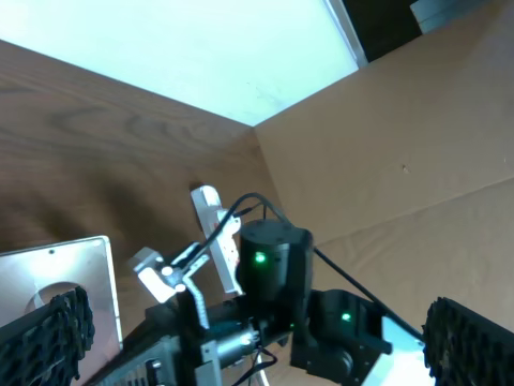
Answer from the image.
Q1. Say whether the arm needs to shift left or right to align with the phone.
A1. Left, as far as I can tell.

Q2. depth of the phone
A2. Approximately 24.1 cm.

